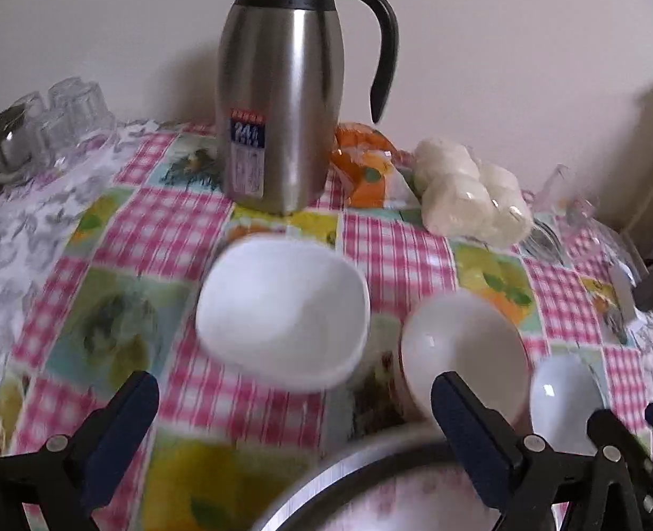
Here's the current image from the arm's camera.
I want the one farther from the camera, pixel <312, 88> or pixel <235, 200>.
=> Pixel <235, 200>.
Let me know the depth of pixel <435, 270>. Give it in inches.
=> About 12.8 inches.
Using depth, how far is pixel <235, 200> from pixel <312, 88> (inches)?
=> About 5.9 inches.
How far off is pixel <324, 359> from whoever took this picture (inches)?
=> About 9.7 inches.
